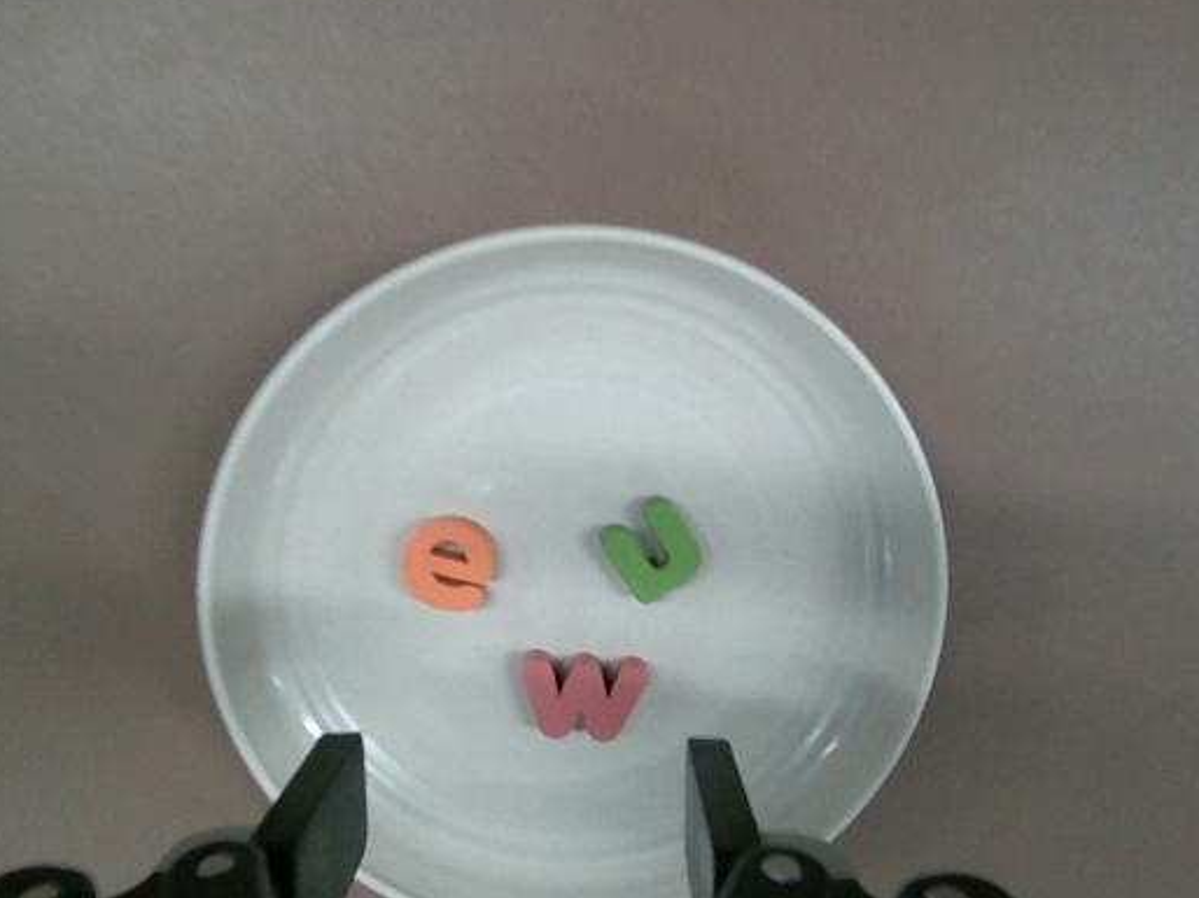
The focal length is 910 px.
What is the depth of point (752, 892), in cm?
10.9
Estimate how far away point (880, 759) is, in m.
0.251
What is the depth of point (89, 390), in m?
0.249
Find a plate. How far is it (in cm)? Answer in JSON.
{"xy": [533, 383], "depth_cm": 24.9}
